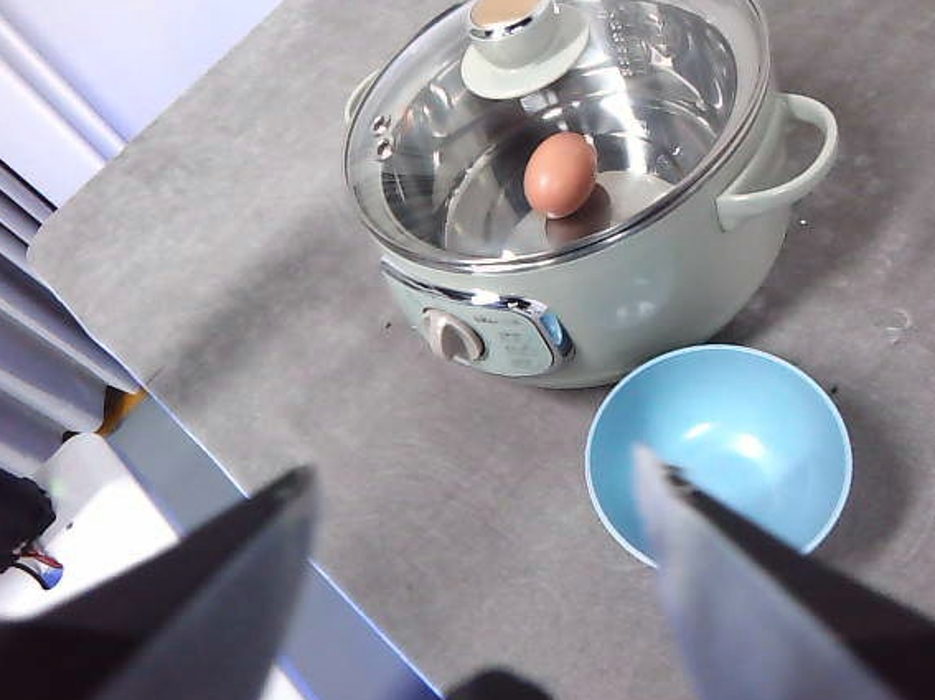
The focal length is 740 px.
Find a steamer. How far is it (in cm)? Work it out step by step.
Location: (635, 300)
Edge pixels: (390, 288), (769, 57)
Apparent size = √((769 - 390)² + (288 - 57)²) = 444 px
Actual size ≈ 22.8 cm
Depth = focal length · actual size / apparent size = 740 · 22.8 / 444 = 38.0 cm
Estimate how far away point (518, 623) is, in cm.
39.7
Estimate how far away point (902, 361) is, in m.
0.401
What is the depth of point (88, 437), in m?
0.609
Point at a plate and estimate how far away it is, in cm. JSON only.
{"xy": [719, 445], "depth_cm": 39.9}
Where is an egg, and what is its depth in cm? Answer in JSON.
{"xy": [561, 172], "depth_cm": 44.9}
